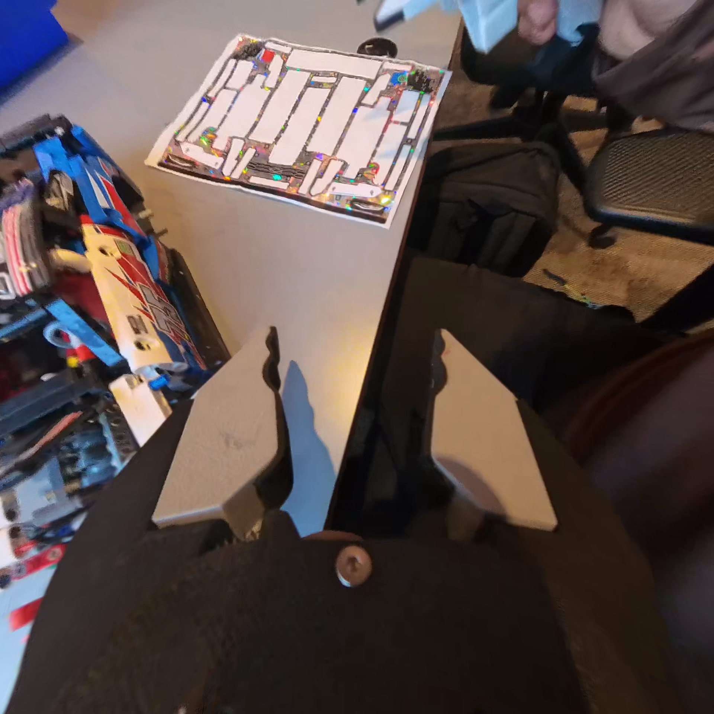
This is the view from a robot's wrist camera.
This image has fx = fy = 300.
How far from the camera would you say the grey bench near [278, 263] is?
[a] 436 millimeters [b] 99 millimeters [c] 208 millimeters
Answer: c
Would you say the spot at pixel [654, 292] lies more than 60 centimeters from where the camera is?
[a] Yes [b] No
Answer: a
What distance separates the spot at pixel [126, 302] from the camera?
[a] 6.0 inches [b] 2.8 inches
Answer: a
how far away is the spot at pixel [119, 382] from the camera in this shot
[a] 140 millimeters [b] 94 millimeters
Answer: a
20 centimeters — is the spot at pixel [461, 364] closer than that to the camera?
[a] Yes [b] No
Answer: a
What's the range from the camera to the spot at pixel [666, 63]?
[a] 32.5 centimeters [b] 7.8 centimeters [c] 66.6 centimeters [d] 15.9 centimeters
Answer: d
